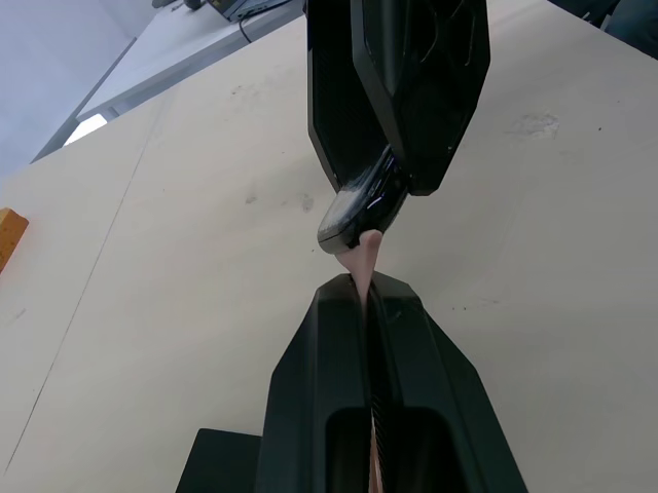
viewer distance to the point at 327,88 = 12.4 centimeters
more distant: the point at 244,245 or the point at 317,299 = the point at 244,245
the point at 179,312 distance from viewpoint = 24.8 centimeters
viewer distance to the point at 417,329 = 7.1 centimeters
